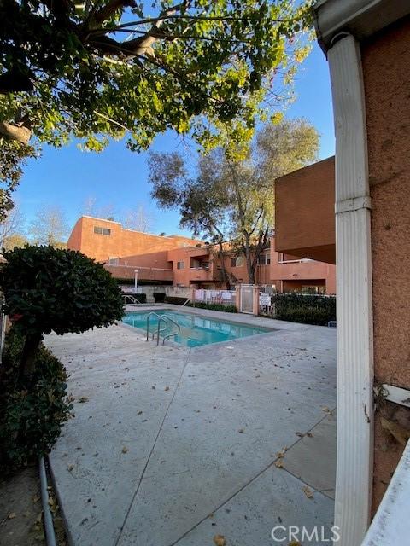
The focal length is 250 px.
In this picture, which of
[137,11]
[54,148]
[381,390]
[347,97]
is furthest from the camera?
[54,148]

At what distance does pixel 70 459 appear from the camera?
243cm

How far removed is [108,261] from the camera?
2594 cm

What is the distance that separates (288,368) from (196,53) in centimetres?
588

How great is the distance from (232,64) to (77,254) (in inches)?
158

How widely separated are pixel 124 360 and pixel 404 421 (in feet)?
17.8

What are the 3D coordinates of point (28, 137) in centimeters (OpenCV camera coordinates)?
(-272, -209, 380)

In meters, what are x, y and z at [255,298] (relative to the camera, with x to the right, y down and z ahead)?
(2.95, 1.46, 14.28)

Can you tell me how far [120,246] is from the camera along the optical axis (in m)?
27.3

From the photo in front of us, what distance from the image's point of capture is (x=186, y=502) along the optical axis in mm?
1952

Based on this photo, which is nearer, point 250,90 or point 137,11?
point 137,11

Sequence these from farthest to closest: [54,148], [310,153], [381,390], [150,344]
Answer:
[310,153] → [150,344] → [54,148] → [381,390]

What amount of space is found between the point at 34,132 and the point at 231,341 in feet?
21.9

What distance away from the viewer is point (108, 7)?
2922 mm

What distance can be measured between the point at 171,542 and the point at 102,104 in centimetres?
525

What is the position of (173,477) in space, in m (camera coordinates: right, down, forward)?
(-0.28, 1.83, 2.20)

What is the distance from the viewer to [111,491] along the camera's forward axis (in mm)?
2035

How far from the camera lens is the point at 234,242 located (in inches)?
816

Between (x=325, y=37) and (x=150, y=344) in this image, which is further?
(x=150, y=344)

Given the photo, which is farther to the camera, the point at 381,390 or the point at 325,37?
the point at 325,37

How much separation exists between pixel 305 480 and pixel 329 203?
8.02ft

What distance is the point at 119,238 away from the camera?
27312mm

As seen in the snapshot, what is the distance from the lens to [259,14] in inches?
125
